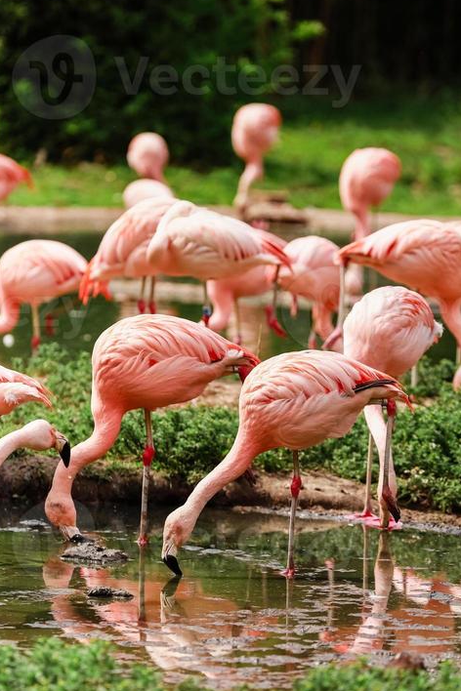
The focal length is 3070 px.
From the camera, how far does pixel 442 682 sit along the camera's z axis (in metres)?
7.88

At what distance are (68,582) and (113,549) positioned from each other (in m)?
0.86

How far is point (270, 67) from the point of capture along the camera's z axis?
123 ft

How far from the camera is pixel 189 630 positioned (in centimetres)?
998

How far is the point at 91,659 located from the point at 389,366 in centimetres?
530

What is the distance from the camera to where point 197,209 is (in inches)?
627

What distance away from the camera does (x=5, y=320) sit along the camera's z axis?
1677cm

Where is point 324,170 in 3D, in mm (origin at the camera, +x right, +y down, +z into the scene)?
(1098, -2043, 35734)

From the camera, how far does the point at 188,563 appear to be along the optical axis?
456 inches

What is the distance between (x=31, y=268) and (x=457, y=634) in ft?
23.8

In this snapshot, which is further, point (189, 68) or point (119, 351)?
point (189, 68)

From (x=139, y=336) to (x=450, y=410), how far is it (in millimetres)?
2796

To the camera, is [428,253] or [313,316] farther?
[313,316]

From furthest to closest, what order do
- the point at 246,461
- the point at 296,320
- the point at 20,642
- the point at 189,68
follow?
the point at 189,68
the point at 296,320
the point at 246,461
the point at 20,642

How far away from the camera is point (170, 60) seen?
3701cm

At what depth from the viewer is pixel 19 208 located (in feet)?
100

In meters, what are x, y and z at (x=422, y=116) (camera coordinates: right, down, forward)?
(2.70, -3.22, 43.07)

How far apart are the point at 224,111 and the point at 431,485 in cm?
2420

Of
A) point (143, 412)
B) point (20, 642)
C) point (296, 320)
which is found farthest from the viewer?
point (296, 320)

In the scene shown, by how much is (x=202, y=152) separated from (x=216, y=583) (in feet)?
86.3

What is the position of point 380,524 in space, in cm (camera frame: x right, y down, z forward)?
(62, 75, 1276)

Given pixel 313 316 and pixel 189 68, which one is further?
pixel 189 68

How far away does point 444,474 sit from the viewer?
13331mm
